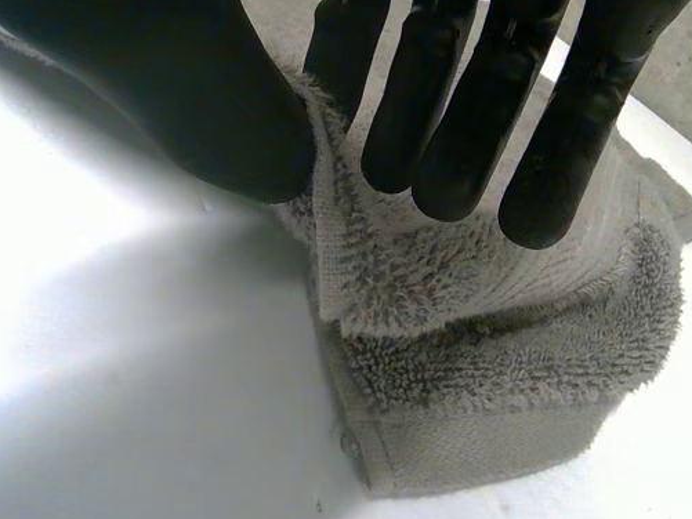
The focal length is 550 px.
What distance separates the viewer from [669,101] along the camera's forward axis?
597 mm

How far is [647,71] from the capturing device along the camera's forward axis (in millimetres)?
605

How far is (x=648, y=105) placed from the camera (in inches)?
24.06

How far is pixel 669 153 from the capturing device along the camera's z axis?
0.511 meters
